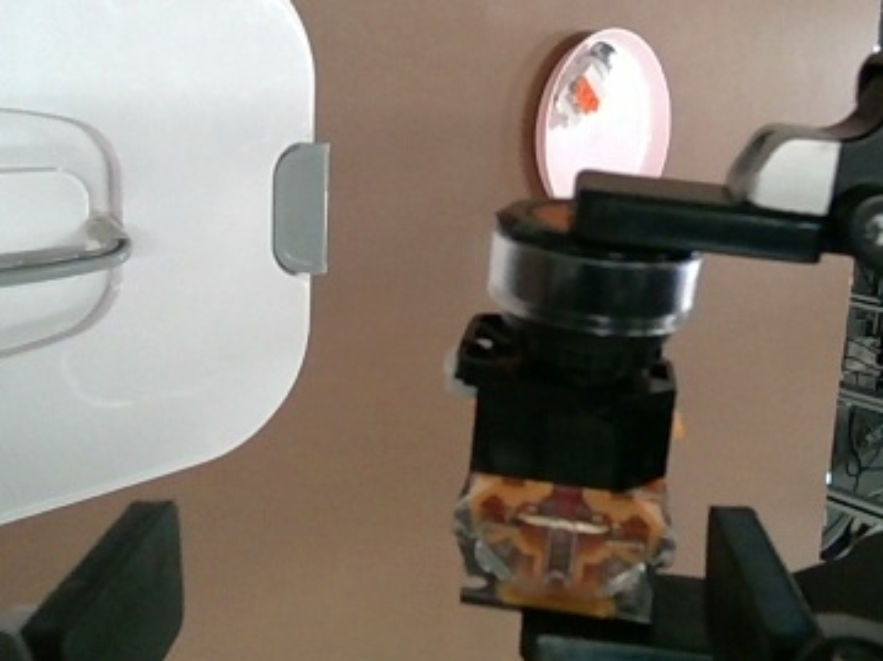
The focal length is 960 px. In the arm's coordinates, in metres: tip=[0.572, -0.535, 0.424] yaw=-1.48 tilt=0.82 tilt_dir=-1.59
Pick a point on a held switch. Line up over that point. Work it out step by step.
Held switch: pixel (564, 450)
Where the gripper would land: (442, 562)
Gap right in the image ≈ 0.001 m
Gap up in the image ≈ 0.028 m
Image right, in the arm's axes = (cos(yaw), sin(yaw)) = (cos(-1.48), sin(-1.48)) = (0.091, -0.996)
Image up, in the arm's axes = (-sin(yaw), cos(yaw)) = (0.996, 0.091)
Move = gap right × image right + gap up × image up = 0.001 × (0.091, -0.996) + 0.028 × (0.996, 0.091) = (0.028, 0.002) m
Target = tip + move = (0.572, -0.535) + (0.028, 0.002) = (0.600, -0.533) m
Length of the move = √(0.028² + 0.002²) = 0.028 m
Lined up to begin with (within 0.02 m)? 0.028 ≥ 0.02, so no
